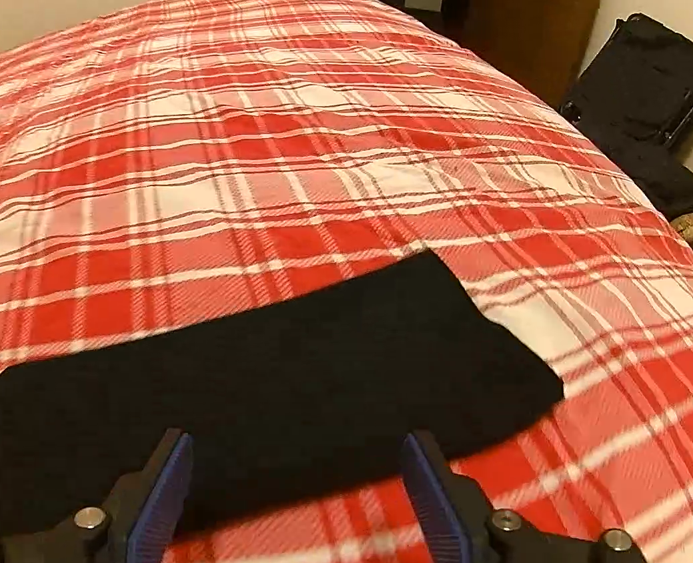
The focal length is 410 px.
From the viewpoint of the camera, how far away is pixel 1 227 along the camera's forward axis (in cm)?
26.2

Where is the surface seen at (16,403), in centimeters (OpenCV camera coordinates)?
(-17.7, 6.1, 16.2)

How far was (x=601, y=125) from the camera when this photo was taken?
148.8 cm

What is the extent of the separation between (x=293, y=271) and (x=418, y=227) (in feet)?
0.32

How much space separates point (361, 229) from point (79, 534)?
0.832 ft

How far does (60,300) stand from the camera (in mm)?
219

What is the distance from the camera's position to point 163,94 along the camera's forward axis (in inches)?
16.39

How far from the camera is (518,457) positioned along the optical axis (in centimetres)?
16.8

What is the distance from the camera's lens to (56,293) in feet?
0.73

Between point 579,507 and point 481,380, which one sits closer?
point 579,507

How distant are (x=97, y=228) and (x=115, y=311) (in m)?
0.09

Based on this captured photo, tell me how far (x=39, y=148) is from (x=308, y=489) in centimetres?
44.0

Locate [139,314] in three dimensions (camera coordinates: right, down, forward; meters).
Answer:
(-0.121, 0.017, 0.219)

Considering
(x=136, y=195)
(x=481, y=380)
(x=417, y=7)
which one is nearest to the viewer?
(x=481, y=380)

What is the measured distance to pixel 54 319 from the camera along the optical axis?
209 millimetres

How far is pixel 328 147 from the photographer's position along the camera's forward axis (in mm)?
358

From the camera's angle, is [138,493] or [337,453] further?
[337,453]

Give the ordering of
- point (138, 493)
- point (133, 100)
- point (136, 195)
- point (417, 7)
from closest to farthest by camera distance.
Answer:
point (138, 493) → point (136, 195) → point (133, 100) → point (417, 7)

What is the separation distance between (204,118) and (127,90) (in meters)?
0.16

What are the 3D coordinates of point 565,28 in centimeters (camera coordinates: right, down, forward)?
(122.1, -139.4, 168.6)

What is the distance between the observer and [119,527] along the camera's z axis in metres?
0.06

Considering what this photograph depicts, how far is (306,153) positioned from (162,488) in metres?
0.31

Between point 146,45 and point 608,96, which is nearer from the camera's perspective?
point 146,45
